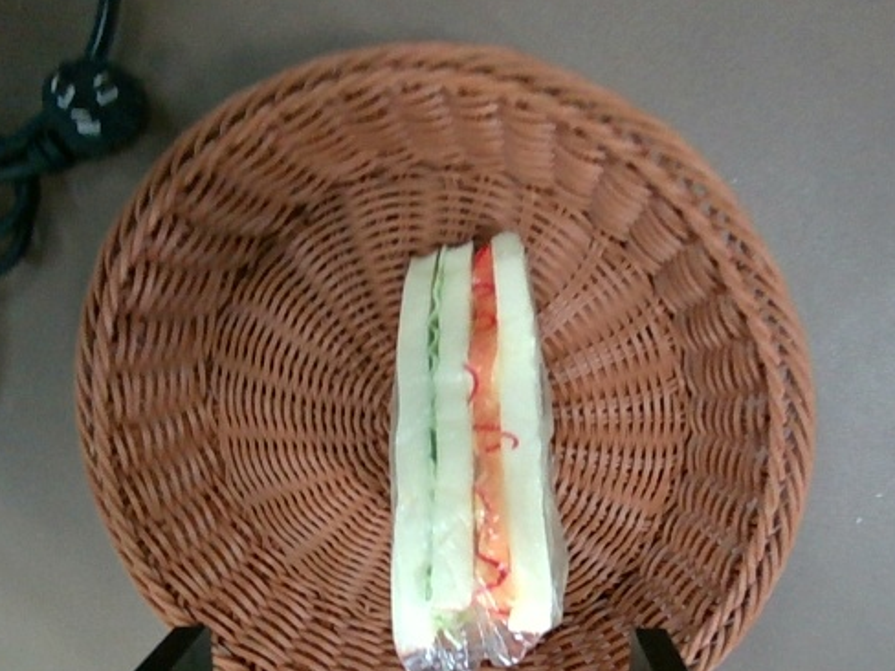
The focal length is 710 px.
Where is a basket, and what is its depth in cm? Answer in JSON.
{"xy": [237, 422], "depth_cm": 33.2}
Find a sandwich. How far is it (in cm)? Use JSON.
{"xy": [477, 457], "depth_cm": 24.7}
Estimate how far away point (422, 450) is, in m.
0.250
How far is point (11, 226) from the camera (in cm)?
31.9
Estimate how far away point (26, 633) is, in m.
0.397
